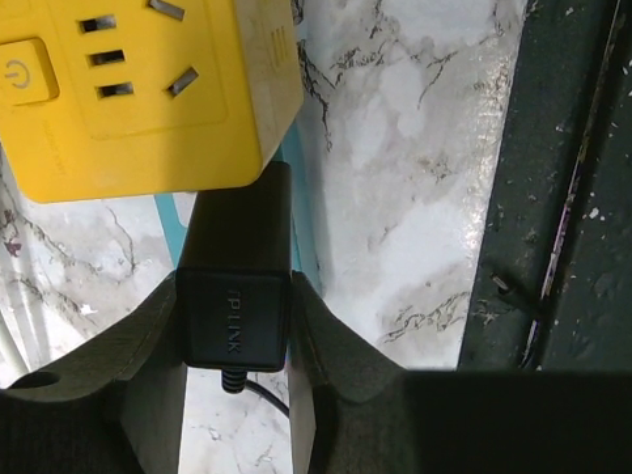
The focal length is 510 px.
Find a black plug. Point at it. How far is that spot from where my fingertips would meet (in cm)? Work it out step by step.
Where the fingertips would meet: pixel (238, 281), depth ≈ 14.9 cm
Black plug: pixel (233, 274), depth ≈ 11.8 cm
Ahead = object depth - fingertip depth = 11.8 - 14.9 = -3.1 cm
Right of the fingertips ≈ 0.0 cm
Down from the fingertips ≈ -0.5 cm
Total distance = √(ahead² + right² + down²) = √((-3.1)² + 0.0² + (-0.5)²) = 3.1 cm
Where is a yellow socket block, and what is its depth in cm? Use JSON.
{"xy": [124, 22], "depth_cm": 9.6}
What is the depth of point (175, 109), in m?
0.101
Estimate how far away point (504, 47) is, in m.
0.167
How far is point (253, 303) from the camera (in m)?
0.121
